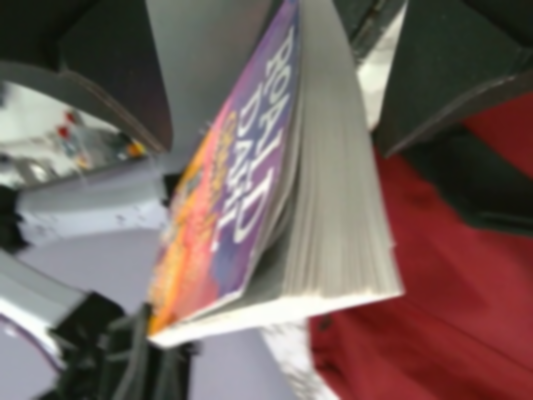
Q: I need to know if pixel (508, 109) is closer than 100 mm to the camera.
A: Nope.
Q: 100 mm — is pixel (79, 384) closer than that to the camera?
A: Nope.
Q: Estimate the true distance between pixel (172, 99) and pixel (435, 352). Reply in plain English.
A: 655 mm
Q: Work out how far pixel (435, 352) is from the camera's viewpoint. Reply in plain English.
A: The camera is 334 mm from pixel (435, 352).
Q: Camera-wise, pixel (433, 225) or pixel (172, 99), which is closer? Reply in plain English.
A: Pixel (433, 225), I think.
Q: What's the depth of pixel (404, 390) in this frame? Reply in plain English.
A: I'd estimate 347 mm.
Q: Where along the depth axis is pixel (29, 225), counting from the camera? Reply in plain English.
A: It's about 483 mm away.
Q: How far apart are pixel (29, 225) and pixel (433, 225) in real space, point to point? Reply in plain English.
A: Close to 487 mm.
